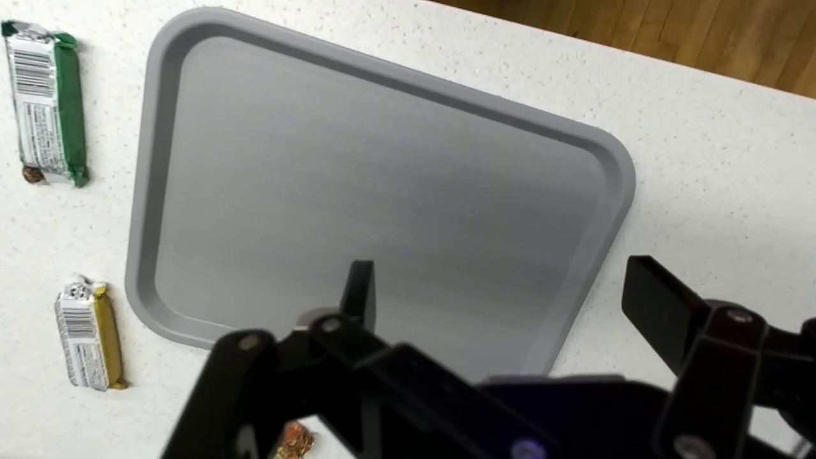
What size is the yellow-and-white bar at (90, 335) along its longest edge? ~11.5cm
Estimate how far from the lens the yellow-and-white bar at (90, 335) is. ~43.3cm
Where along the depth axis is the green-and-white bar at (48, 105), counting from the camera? ~36.2cm
